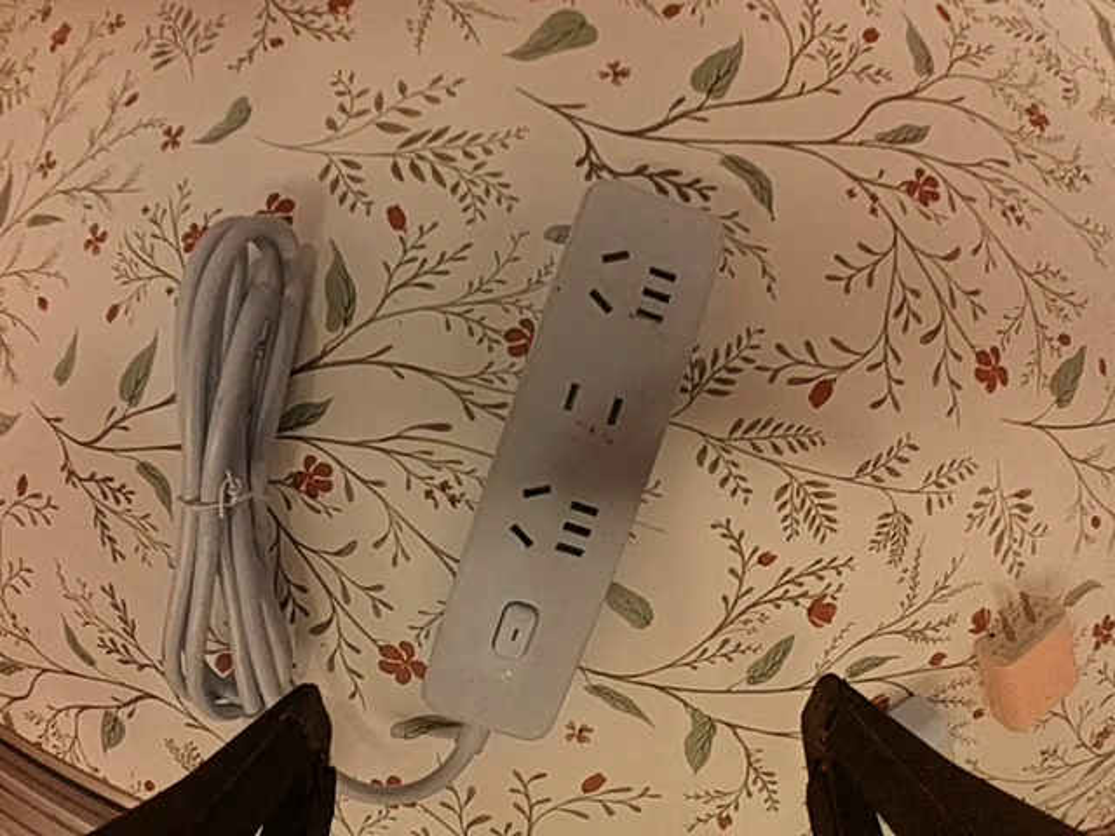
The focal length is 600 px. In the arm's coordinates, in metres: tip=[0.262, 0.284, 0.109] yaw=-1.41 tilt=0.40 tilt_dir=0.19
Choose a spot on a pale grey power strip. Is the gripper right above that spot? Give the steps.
Pale grey power strip: at (629, 295)
Where the gripper would land: (569, 588)
Gap right in the image: about 0.019 m
Gap up in the image: about 0.083 m
Image right, in the arm's axes = (cos(yaw), sin(yaw)) = (cos(-1.41), sin(-1.41)) = (0.160, -0.987)
Image up, in the arm's axes = (-sin(yaw), cos(yaw)) = (0.987, 0.160)
Move = gap right * image right + gap up * image up = 0.019 * (0.160, -0.987) + 0.083 * (0.987, 0.160) = (0.085, -0.005) m
Goal = tip + move = (0.262, 0.284) + (0.085, -0.005) = (0.347, 0.279) m
Distance to move = sqrt(0.085^2 + (-0.005)^2) = 0.085 m
Lined up (within 0.02 m)? 0.085 >= 0.02, so no
